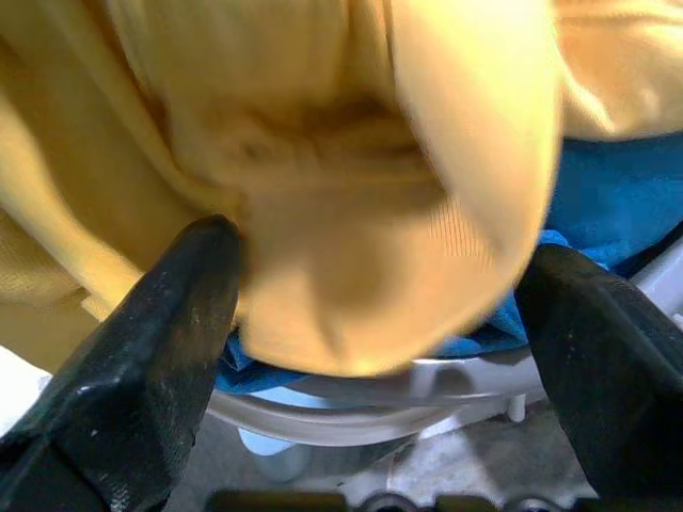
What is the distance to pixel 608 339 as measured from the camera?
66 mm

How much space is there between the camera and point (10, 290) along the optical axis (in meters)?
0.097

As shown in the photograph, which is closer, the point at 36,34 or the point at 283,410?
the point at 36,34

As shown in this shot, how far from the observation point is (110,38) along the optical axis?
7.5cm

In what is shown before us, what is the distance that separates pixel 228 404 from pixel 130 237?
140 mm

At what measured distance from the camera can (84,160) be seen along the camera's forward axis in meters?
0.086

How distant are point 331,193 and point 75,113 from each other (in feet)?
0.175

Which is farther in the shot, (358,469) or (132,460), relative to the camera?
(358,469)

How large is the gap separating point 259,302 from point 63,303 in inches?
1.98

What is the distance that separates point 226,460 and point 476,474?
387 millimetres

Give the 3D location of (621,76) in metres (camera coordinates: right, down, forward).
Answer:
(0.052, -0.032, 0.078)

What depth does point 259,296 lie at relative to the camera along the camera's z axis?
0.325ft

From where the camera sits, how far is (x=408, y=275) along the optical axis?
88 millimetres

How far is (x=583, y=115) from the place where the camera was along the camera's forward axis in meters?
0.082

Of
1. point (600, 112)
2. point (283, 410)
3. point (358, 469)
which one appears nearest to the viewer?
point (600, 112)

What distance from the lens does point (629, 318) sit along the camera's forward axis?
0.215 ft

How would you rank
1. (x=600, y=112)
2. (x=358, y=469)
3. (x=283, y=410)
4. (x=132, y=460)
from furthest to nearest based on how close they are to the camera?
(x=358, y=469), (x=283, y=410), (x=600, y=112), (x=132, y=460)

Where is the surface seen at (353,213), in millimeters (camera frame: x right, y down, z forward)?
(3, -8, 97)

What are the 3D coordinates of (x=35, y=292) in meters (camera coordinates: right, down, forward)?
(-0.070, 0.010, 0.098)

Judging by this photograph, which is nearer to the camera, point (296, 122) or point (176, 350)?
point (176, 350)

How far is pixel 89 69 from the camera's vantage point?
0.077m

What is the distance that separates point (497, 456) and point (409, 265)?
0.706m

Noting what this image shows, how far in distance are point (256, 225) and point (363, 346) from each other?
0.037 m
